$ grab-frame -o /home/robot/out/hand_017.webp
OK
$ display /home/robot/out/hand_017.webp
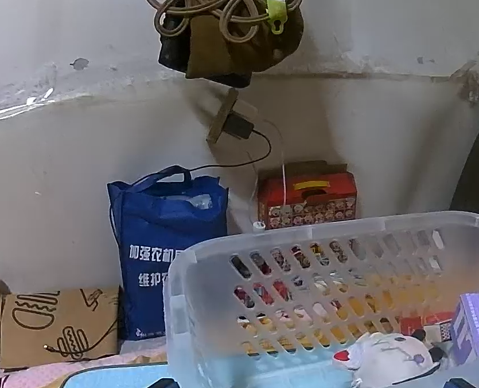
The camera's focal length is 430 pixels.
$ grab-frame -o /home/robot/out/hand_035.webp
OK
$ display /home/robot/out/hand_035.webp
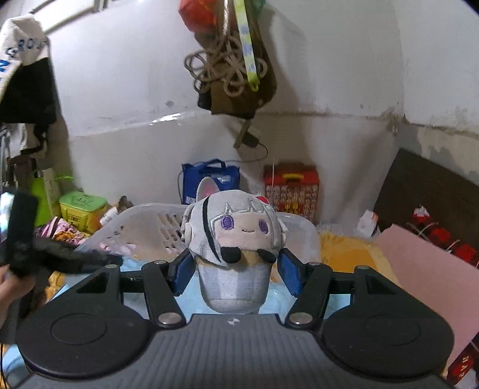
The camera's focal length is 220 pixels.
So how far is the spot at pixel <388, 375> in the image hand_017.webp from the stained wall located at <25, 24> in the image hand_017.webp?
948 mm
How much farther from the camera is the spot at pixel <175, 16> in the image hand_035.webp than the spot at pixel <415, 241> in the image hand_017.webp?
375 mm
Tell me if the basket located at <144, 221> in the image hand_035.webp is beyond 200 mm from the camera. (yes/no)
Yes
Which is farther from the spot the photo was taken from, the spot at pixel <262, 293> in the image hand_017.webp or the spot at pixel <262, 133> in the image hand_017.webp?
The spot at pixel <262, 133> in the image hand_017.webp
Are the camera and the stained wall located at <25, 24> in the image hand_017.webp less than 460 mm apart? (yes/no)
No
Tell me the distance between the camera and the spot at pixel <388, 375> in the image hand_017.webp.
258 mm
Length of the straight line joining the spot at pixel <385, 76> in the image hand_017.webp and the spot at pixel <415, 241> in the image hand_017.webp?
886 mm
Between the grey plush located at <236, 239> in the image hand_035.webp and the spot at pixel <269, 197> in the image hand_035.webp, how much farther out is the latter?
906 mm
